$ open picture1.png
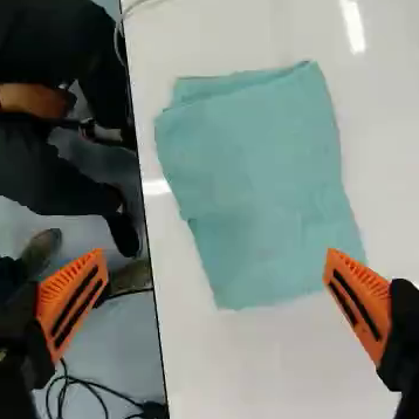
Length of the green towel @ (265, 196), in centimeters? ~24.2 cm
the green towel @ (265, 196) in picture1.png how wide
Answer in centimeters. ~17.1 cm
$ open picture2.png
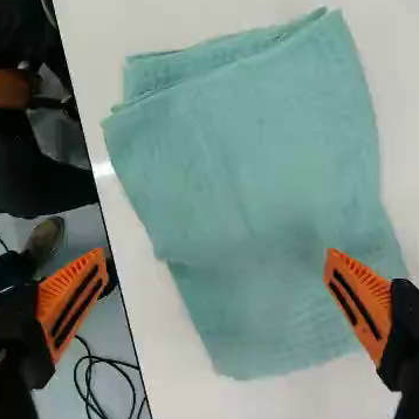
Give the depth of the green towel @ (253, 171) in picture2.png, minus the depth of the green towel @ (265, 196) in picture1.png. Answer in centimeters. -8.7 cm
